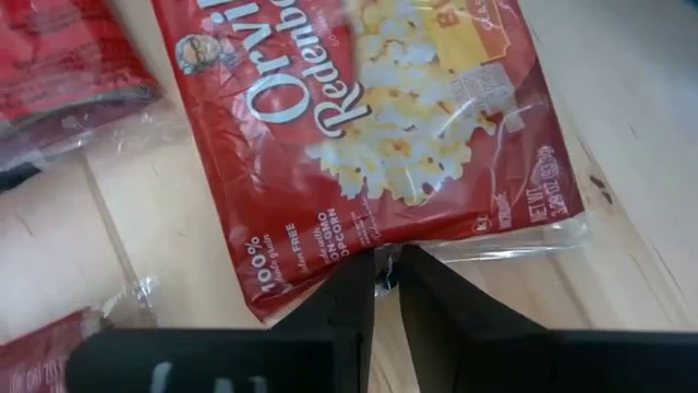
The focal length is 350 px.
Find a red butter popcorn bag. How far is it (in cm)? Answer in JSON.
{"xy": [374, 120], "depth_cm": 10.1}
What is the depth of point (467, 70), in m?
0.102
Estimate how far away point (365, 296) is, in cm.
7.1
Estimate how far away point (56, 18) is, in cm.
9.9
